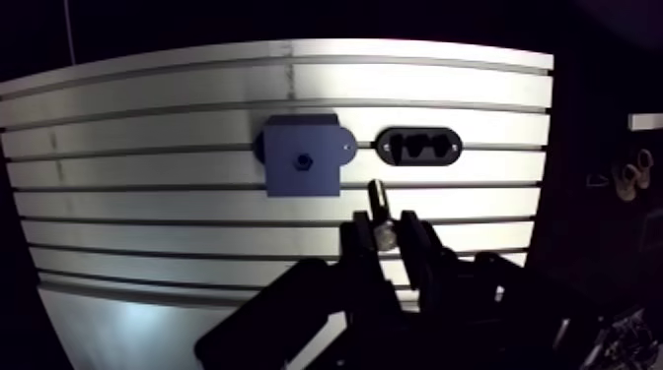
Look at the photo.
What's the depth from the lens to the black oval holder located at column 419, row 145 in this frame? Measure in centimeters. The estimated depth of the black oval holder located at column 419, row 145 from the camera is 41.7 centimeters.
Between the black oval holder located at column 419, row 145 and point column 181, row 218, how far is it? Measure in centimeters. The actual distance between point column 181, row 218 and the black oval holder located at column 419, row 145 is close to 31.1 centimeters.
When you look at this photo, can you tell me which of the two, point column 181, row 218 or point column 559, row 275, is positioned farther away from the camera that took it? Seen from the camera, of point column 181, row 218 and point column 559, row 275 the further one is point column 559, row 275.
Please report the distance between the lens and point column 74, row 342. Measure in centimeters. Measured from the camera, point column 74, row 342 is 55.2 centimeters away.
